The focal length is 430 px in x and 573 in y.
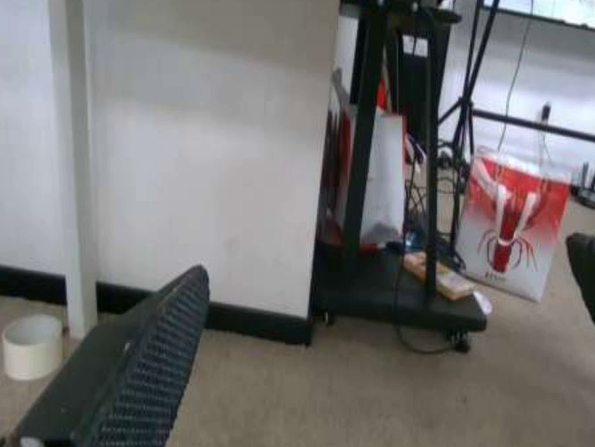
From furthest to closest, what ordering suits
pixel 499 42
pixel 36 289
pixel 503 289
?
pixel 499 42 > pixel 503 289 > pixel 36 289

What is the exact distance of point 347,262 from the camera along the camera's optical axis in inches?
39.64

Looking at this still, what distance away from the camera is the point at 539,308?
1243mm

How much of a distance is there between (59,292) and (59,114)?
32.9 centimetres

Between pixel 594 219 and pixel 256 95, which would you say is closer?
pixel 256 95

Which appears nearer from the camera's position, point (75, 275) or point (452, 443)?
point (452, 443)

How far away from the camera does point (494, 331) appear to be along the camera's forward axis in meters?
1.09

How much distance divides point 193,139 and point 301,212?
0.23 m

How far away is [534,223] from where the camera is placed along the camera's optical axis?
1.23m

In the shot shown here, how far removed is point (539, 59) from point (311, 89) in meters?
2.50

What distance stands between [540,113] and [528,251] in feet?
6.13

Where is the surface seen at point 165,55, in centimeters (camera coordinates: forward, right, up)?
(82.1, -23.6, 22.9)

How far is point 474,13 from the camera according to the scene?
249.3 cm

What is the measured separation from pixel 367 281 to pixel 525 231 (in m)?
0.57

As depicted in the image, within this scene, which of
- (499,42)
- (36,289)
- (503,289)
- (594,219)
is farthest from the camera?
(499,42)

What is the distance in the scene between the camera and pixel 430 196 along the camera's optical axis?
0.97 metres

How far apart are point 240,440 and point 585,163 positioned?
2961 mm

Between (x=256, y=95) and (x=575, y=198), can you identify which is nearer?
(x=256, y=95)

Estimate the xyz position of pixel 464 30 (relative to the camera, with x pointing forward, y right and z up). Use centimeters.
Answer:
(256.6, 103.3, 89.0)

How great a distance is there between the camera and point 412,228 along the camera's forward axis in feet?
4.38

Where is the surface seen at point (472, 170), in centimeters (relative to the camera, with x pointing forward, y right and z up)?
(130.3, 55.1, 12.4)

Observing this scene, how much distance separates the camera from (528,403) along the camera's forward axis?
85.8 centimetres

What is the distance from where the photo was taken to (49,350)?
2.570ft
